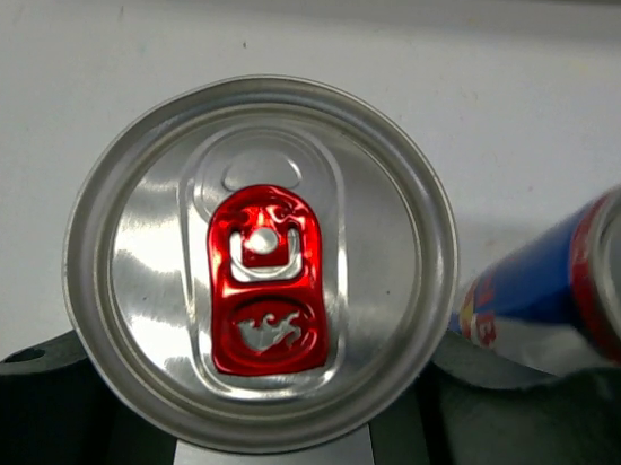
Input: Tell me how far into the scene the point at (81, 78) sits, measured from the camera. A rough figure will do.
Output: 256 mm.
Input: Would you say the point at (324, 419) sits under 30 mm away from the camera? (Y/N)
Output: N.
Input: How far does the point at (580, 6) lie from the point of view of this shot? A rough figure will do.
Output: 292 mm.
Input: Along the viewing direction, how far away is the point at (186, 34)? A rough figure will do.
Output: 270 mm.
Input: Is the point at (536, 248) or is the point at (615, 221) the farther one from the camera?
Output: The point at (536, 248).
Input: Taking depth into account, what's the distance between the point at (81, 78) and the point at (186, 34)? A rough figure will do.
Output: 69 mm.
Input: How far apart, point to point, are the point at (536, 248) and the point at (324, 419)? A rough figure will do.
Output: 76 mm.
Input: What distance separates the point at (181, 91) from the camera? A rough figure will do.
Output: 256 mm.
